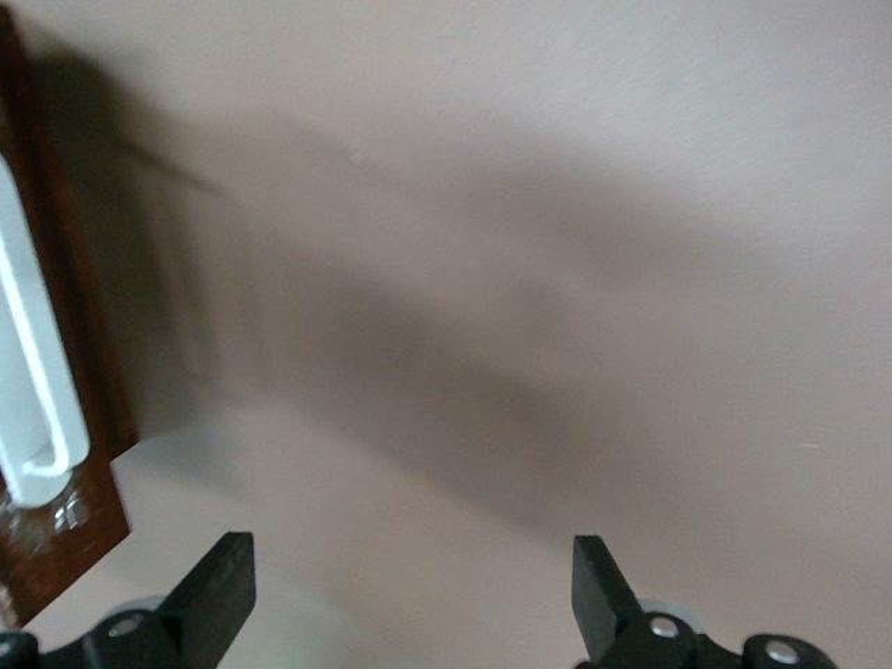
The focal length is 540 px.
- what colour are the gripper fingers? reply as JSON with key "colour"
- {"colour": "black"}
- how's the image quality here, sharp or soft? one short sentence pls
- The image is rather soft and grainy, with blurry shadows across the pale surface.
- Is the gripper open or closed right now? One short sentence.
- The gripper is open, with a wide gap between its two fingers.
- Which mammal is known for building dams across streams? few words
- The beaver
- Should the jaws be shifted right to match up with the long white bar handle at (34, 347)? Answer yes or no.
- no
